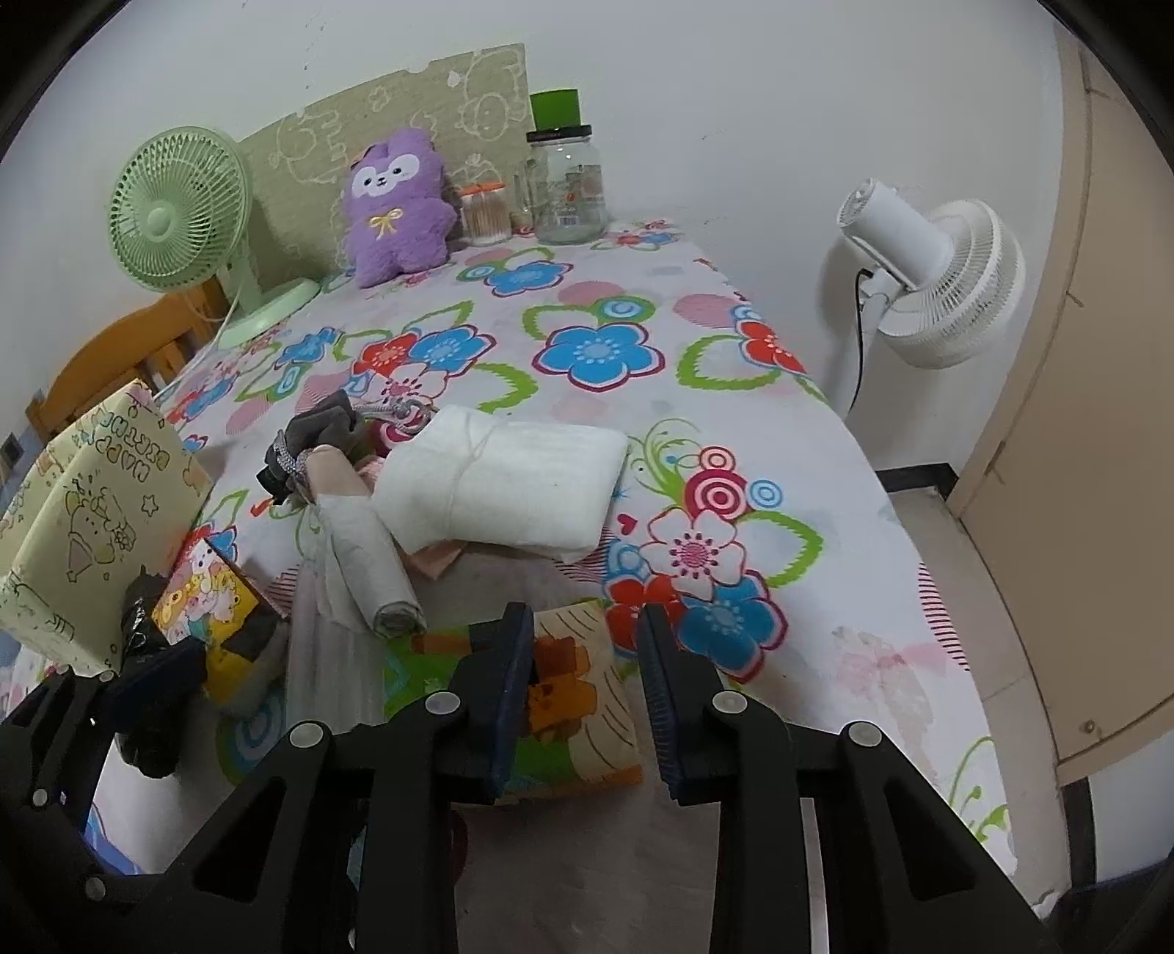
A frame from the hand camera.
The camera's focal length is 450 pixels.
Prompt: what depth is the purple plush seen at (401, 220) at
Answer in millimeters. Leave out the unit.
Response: 412

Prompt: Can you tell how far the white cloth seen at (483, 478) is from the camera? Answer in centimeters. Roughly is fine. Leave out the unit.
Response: 16

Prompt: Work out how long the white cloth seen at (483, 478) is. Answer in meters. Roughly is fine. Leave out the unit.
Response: 0.09

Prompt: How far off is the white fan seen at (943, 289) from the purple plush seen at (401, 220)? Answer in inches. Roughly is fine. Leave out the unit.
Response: 26

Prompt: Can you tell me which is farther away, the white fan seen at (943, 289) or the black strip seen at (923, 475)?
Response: black strip

